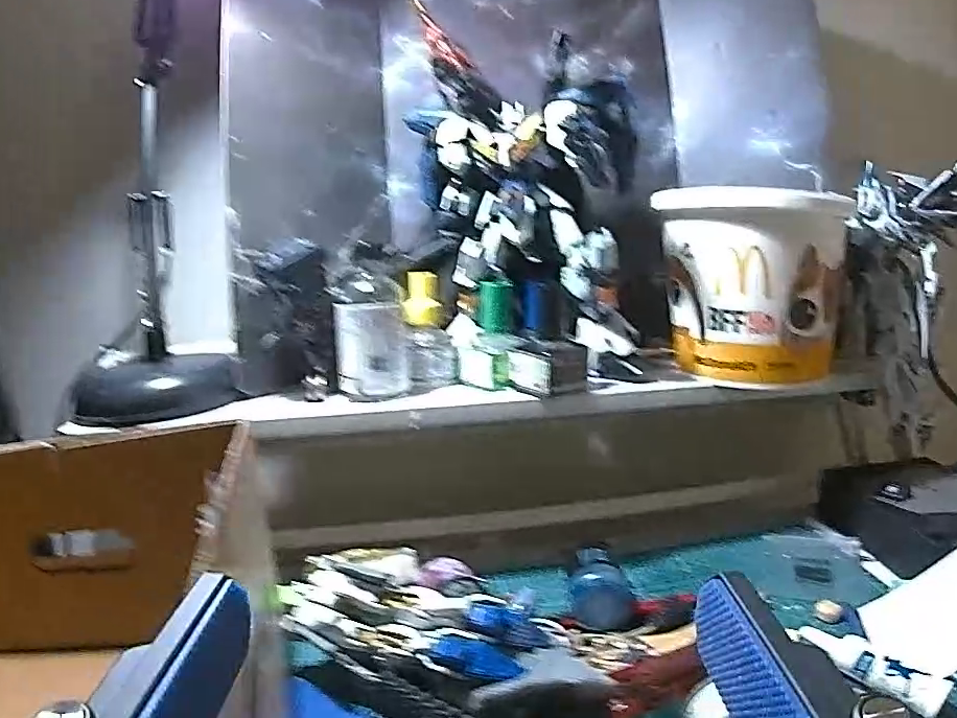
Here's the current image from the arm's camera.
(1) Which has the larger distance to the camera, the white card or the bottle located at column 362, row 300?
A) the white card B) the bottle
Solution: B) the bottle
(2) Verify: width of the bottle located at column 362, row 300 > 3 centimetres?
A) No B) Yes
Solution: B) Yes
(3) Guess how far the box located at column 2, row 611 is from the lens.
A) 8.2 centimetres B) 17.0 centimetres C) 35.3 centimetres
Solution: C) 35.3 centimetres
